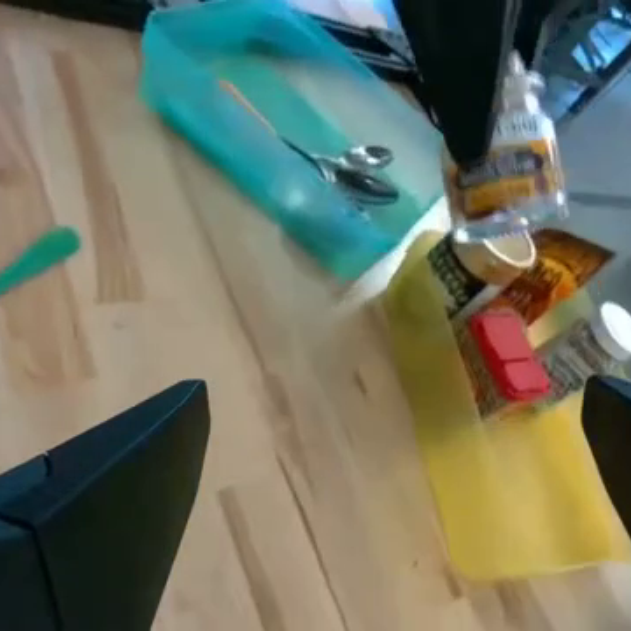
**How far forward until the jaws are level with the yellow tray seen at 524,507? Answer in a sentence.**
Along the gripper's pointing direction, the yellow tray seen at 524,507 lies ahead of the fingertips by 0.256m.

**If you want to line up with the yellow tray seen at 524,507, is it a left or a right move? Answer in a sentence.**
To bring the tool in line with the yellow tray seen at 524,507, nudge it right.

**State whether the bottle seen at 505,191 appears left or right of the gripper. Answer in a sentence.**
To center on the bottle seen at 505,191, the arm must translate right.

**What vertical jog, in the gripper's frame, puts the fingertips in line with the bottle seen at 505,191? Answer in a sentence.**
The gripper-frame vertical offset from the gripper line to the bottle seen at 505,191 comes out to 0.026m up.

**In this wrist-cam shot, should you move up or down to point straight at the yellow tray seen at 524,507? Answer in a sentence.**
As shown by the wrist cam, the gripper reaches the yellow tray seen at 524,507 in aim by moving down.

